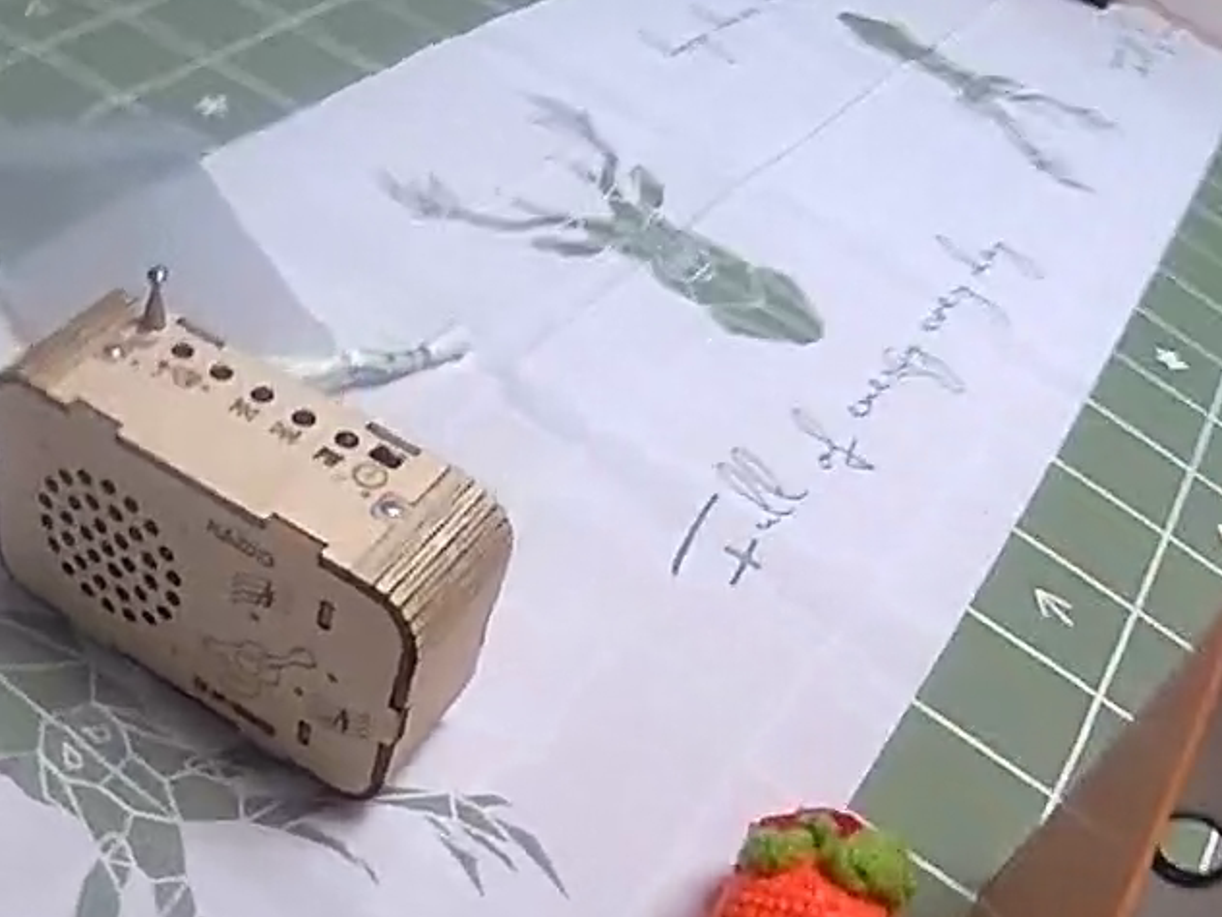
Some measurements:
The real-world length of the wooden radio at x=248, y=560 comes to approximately 12.1 centimetres.
